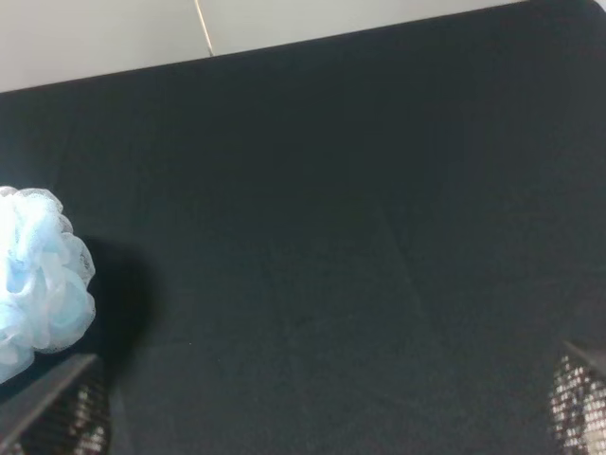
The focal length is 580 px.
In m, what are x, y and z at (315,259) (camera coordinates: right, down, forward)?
(0.009, 0.025, 0.461)

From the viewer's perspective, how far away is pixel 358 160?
528mm

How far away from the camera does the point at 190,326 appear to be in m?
0.435

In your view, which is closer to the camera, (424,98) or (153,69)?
(424,98)

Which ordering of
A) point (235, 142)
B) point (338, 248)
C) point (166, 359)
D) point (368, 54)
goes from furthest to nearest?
point (368, 54) → point (235, 142) → point (338, 248) → point (166, 359)

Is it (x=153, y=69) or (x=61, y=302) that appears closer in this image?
(x=61, y=302)

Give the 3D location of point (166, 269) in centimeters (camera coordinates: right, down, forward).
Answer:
(-11.3, 3.4, 47.2)

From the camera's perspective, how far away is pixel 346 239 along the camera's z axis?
1.542 feet

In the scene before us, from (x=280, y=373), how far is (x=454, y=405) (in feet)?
0.384

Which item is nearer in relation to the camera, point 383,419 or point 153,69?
point 383,419

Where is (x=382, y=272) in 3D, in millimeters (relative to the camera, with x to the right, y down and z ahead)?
(59, 34, 445)

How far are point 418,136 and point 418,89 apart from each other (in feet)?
0.233

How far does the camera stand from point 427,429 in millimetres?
366

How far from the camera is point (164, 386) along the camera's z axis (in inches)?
15.98

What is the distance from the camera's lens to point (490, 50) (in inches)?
23.98

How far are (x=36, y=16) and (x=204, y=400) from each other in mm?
458

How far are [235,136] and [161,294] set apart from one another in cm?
18.7

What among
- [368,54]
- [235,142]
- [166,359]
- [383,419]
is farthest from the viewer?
[368,54]

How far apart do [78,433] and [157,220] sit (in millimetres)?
419

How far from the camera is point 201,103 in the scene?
24.01 inches

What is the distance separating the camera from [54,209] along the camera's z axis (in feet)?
1.382

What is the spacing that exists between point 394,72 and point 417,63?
0.087 ft

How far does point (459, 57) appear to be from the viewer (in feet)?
1.994
